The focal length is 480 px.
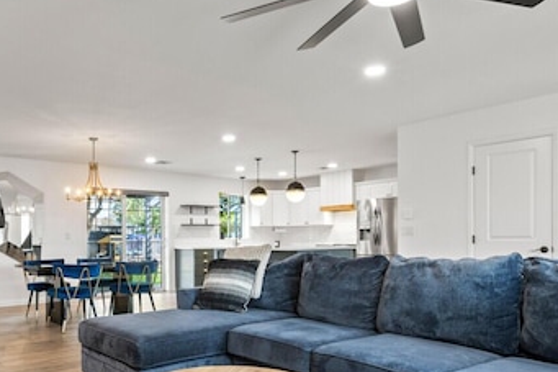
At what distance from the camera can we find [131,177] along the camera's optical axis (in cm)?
870

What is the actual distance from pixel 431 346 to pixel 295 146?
16.3 ft

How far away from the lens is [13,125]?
5192 millimetres

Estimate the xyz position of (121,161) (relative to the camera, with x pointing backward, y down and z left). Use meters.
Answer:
(-7.86, -0.42, 2.69)

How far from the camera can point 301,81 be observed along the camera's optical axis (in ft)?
14.4

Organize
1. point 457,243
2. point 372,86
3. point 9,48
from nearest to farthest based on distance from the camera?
point 9,48, point 372,86, point 457,243

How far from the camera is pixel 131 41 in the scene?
3.28 m

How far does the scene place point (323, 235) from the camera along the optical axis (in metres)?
10.7

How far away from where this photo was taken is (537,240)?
17.1 feet

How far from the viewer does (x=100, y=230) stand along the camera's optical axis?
8275 mm

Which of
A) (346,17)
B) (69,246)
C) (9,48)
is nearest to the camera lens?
(346,17)

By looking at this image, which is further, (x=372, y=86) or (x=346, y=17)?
(x=372, y=86)

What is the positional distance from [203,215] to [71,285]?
4.87 meters

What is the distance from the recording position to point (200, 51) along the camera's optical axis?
3533 mm

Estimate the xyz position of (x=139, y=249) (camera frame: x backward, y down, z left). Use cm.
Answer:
(-888, 124, 272)

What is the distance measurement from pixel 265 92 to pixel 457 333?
9.12 feet

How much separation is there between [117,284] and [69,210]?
104 inches

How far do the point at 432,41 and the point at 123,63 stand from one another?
2.24 m

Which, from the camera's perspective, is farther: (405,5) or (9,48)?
(9,48)

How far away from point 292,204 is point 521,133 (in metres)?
5.87

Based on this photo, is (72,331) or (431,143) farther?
(431,143)

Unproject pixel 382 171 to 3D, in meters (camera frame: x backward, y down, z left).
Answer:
(-9.94, -0.23, -1.92)

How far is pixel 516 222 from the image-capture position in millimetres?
5332
